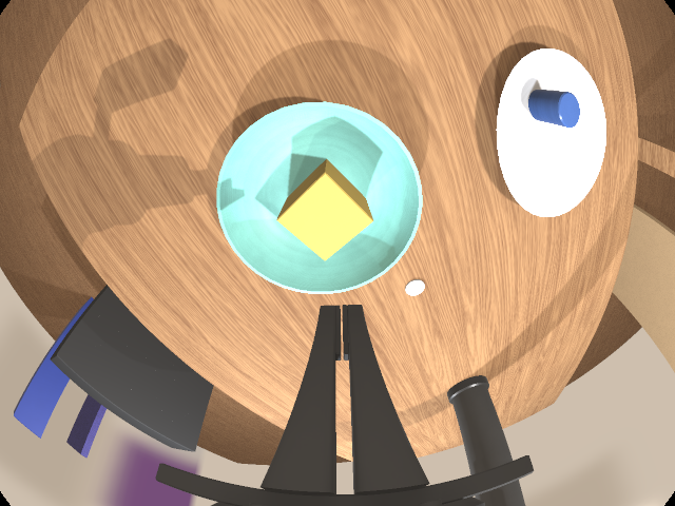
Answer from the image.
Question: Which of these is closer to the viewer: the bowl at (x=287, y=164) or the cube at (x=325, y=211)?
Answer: The cube is closer.

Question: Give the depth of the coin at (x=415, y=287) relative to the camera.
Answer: Depth: 280 millimeters.

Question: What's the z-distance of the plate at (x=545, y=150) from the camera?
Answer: Close to 190 millimeters.

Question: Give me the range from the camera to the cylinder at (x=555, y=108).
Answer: I'd say 134 millimeters.

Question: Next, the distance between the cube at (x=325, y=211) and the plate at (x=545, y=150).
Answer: Somewhere around 238 millimeters.

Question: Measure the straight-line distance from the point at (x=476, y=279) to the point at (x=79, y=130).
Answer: About 511 millimeters.

